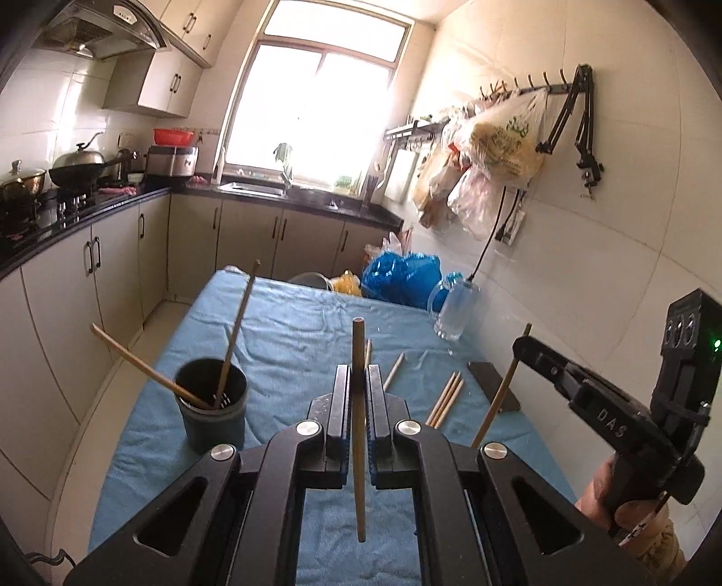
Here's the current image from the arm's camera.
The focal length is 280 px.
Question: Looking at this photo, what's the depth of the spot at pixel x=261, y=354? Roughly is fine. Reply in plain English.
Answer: Around 45 cm.

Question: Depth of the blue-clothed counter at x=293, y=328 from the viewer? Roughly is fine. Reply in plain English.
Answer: Depth: 55 cm.

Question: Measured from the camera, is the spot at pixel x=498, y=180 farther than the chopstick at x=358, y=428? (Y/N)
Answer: Y

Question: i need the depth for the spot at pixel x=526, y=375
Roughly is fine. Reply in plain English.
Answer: Estimated at 63 cm.

